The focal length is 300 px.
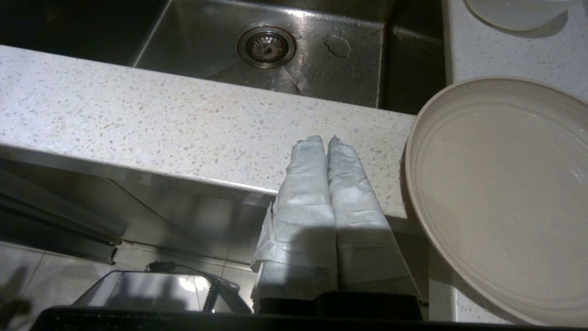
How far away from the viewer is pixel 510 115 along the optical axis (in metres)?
0.271

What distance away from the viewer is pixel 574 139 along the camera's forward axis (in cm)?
25.7

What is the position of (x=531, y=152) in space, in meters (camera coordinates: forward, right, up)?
(0.260, 0.210, 0.013)

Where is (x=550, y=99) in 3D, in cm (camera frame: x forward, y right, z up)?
(26.1, 22.8, 6.1)

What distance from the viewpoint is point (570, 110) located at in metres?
0.257

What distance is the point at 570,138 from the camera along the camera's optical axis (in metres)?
0.258

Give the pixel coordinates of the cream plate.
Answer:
(500, 193)

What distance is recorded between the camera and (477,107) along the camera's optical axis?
27.1 centimetres

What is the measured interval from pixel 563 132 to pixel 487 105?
67mm

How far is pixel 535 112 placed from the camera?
0.268m

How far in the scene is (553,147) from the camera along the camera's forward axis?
0.851ft

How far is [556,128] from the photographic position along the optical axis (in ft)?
0.862
